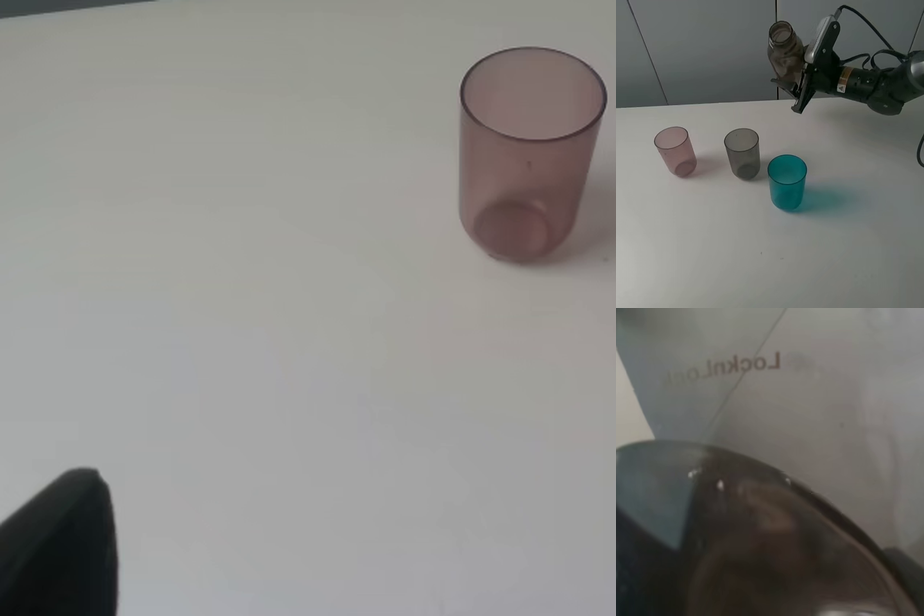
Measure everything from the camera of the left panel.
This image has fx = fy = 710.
### In which lateral direction, left or right, does the pink cup seen at (531, 153) sit relative to the gripper?
right

### What is the projected distance from the fingertips to the pink cup seen at (531, 153) along the approach direction? Report lengths in cm.
27.3

